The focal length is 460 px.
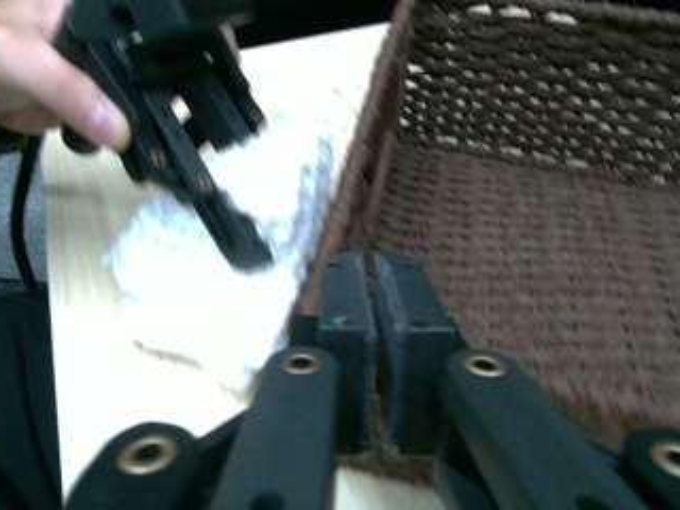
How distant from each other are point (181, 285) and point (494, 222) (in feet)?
0.676

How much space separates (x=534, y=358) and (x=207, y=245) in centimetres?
18.1

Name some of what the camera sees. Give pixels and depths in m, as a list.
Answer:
- cloth (190, 287): 0.226 m

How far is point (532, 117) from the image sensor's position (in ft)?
1.064

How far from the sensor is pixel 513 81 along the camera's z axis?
1.020 feet

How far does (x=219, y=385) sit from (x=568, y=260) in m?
0.224

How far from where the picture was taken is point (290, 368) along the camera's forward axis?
0.222 feet

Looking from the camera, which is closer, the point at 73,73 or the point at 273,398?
the point at 273,398

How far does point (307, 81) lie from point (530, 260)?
27.3cm

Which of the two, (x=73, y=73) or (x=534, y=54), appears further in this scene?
(x=534, y=54)

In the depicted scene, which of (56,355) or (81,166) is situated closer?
(56,355)

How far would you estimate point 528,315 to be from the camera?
0.269 metres

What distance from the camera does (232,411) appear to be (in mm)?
231

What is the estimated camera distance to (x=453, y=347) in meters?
0.074

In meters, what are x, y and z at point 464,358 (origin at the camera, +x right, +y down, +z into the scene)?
(0.019, 0.016, 0.071)

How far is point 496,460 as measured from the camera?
0.179 ft

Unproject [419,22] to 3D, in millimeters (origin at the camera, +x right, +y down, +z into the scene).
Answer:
(51, -149, 297)

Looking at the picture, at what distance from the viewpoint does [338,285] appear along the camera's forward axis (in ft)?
0.292
